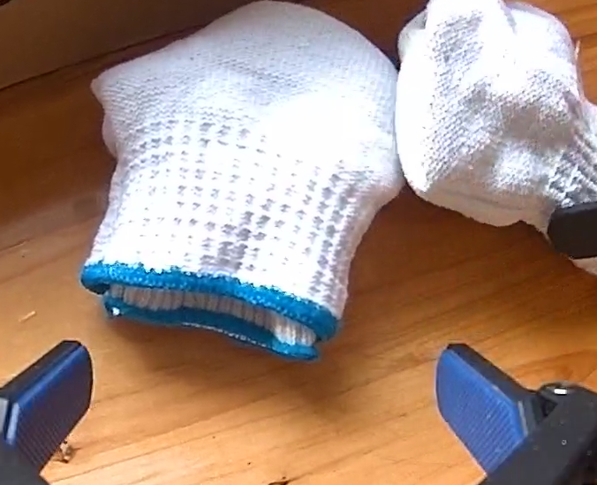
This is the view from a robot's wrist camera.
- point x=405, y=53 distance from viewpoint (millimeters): 214
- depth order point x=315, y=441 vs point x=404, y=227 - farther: point x=404, y=227
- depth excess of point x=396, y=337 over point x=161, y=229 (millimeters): 33
